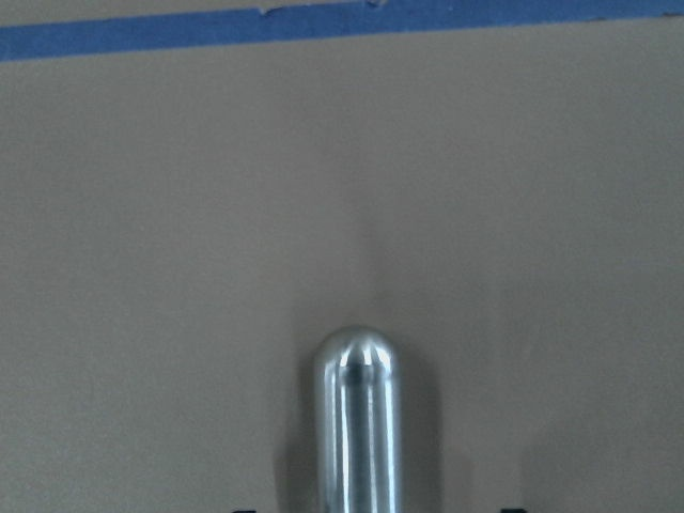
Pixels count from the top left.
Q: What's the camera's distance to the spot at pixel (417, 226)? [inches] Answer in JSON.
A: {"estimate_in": 5.8}
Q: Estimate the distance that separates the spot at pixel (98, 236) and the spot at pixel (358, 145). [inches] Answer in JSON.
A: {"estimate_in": 3.2}
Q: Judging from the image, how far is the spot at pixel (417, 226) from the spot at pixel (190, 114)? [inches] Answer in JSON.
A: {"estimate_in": 2.9}
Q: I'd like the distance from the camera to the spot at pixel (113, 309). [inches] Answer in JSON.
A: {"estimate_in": 5.9}
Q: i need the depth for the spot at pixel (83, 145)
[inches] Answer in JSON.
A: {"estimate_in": 5.7}
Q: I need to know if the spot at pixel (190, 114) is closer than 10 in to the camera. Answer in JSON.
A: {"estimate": true}
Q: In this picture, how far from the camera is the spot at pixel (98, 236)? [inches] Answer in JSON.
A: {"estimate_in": 5.8}
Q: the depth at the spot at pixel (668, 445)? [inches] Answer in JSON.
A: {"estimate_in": 6.2}
